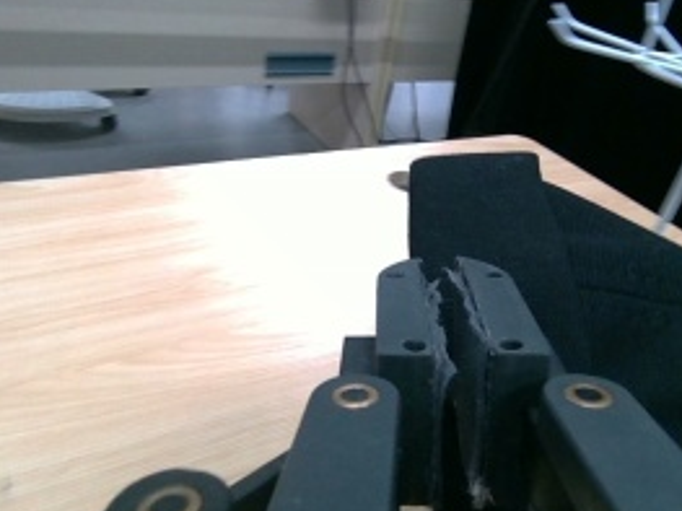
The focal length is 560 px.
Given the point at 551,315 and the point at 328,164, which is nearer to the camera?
the point at 551,315

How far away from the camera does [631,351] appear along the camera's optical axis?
6.27 inches

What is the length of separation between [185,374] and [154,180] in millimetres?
241

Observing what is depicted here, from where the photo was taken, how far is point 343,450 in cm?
6.1

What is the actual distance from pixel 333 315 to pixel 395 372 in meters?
0.319

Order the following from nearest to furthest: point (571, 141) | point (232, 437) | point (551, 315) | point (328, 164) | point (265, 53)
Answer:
point (551, 315), point (232, 437), point (328, 164), point (571, 141), point (265, 53)

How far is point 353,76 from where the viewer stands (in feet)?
5.427

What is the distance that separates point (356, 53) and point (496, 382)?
5.385 ft

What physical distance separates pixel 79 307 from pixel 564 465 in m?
0.365

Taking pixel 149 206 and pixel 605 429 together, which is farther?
pixel 149 206

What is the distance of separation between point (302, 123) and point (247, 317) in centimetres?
179.9

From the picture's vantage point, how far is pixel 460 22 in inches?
65.53

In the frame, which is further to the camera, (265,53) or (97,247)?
(265,53)

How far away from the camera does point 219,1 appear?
1381 mm

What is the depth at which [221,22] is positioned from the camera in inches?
55.47

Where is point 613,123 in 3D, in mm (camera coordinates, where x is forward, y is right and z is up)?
(1039, 517, 251)

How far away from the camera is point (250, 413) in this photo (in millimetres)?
319

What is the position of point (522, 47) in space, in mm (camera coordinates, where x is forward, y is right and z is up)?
(1218, 398, 453)

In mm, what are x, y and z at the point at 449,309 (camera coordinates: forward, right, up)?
(107, 21, -10)

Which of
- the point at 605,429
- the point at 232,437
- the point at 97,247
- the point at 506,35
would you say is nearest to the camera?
the point at 605,429

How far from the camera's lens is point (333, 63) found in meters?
1.605

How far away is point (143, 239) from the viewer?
17.49 inches

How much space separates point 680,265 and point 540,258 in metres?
0.046
